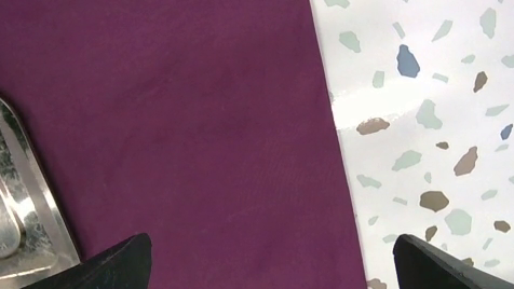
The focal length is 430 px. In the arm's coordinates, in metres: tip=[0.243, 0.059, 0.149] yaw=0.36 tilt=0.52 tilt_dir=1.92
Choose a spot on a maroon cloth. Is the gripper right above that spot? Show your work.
Maroon cloth: pixel (153, 55)
Going straight down, the gripper lands at: (273, 147)
Gap right in the image ~ -0.072 m
Gap up in the image ~ 0.058 m
Image right, in the arm's axes = (cos(yaw), sin(yaw)) = (cos(0.36), sin(0.36)) = (0.936, 0.352)
Image up, in the arm's axes = (-sin(yaw), cos(yaw)) = (-0.352, 0.936)
Move = gap right * image right + gap up * image up = -0.072 * (0.936, 0.352) + 0.058 * (-0.352, 0.936) = (-0.088, 0.029) m
Target = tip + move = (0.243, 0.059) + (-0.088, 0.029) = (0.155, 0.088) m
Distance to move = sqrt((-0.088)**2 + 0.029**2) = 0.093 m
Lined up (within 0.02 m)? 0.093 >= 0.02, so no
